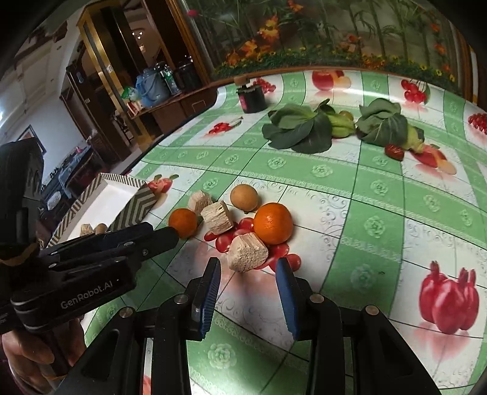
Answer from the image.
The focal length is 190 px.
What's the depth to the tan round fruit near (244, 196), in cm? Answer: 17.0cm
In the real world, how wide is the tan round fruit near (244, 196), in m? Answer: 0.028m
